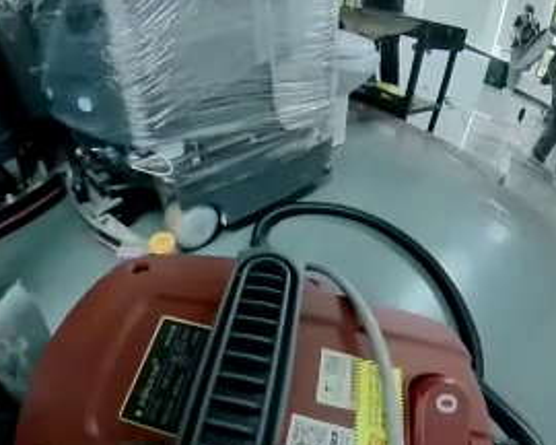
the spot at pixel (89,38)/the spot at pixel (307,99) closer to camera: The spot at pixel (89,38).
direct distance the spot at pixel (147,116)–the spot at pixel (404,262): 0.714 m.
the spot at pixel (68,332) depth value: 0.120 m.
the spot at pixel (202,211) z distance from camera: 0.748 m.
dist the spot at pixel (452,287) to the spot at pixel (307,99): 0.581 m.
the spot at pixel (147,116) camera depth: 0.555 m.
